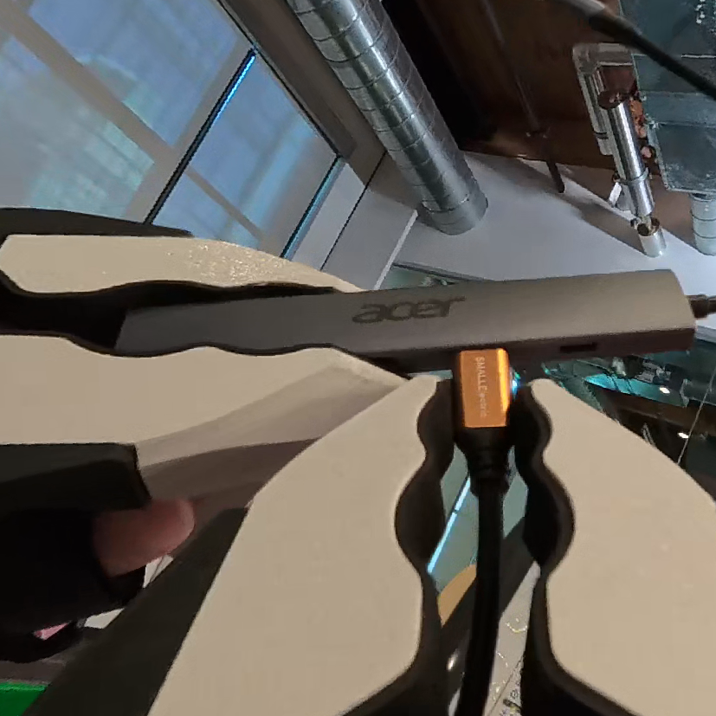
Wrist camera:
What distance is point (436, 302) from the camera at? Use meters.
That's 0.152 m.
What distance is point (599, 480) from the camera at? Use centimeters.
Estimated at 9.4 cm.
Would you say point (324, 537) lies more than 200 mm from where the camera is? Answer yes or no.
no
